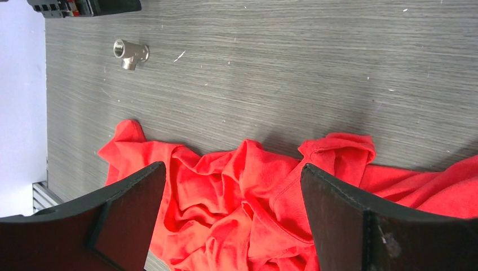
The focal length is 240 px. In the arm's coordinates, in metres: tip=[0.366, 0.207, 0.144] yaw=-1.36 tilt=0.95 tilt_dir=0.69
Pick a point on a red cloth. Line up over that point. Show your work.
Red cloth: at (233, 224)
Where the gripper would land: (298, 148)
Offset right in the image ≈ -0.067 m
Offset up in the image ≈ -0.090 m
Image right, in the arm's axes = (cos(yaw), sin(yaw)) = (cos(-1.36), sin(-1.36)) = (0.209, -0.978)
Image up, in the arm's axes = (-sin(yaw), cos(yaw)) = (0.978, 0.209)
Move = offset right · image right + offset up · image up = -0.067 · (0.209, -0.978) + (-0.090) · (0.978, 0.209) = (-0.102, 0.047) m
Goal = tip + move = (0.366, 0.207) + (-0.102, 0.047) = (0.264, 0.254) m
Length of the move = √((-0.102)² + 0.047²) = 0.112 m
Lined up before moving (within 0.02 m)? 0.112 ≥ 0.02, so no
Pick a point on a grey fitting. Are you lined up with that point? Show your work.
Grey fitting: at (132, 52)
Where the gripper would land: (298, 148)
Offset right in the image ≈ -0.231 m
Offset up in the image ≈ 0.127 m
Image right, in the arm's axes = (cos(yaw), sin(yaw)) = (cos(-1.36), sin(-1.36)) = (0.209, -0.978)
Image up, in the arm's axes = (-sin(yaw), cos(yaw)) = (0.978, 0.209)
Move = offset right · image right + offset up · image up = -0.231 · (0.209, -0.978) + 0.127 · (0.978, 0.209) = (0.076, 0.252) m
Goal = tip + move = (0.366, 0.207) + (0.076, 0.252) = (0.442, 0.459) m
Length of the move = √(0.076² + 0.252²) = 0.263 m
Lined up (within 0.02 m)? 0.263 ≥ 0.02, so no
